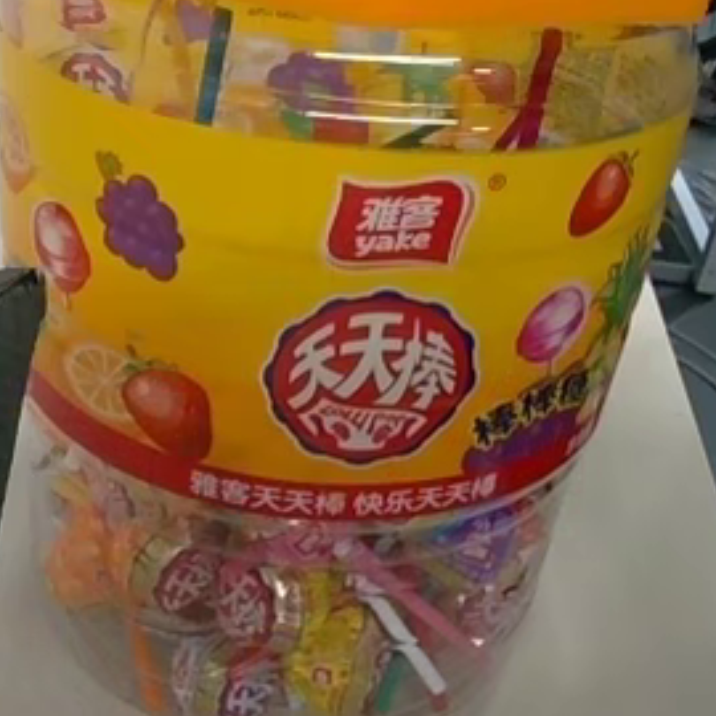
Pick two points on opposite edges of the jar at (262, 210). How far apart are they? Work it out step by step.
Real span ≈ 10.3 cm
Opposite edges: (5, 221), (665, 195)
Span in the image = sqrt((665 - 5)^2 + (221 - 195)^2) = 661 px
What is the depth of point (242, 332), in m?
0.15
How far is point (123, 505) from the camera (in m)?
0.17
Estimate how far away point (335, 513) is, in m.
0.16
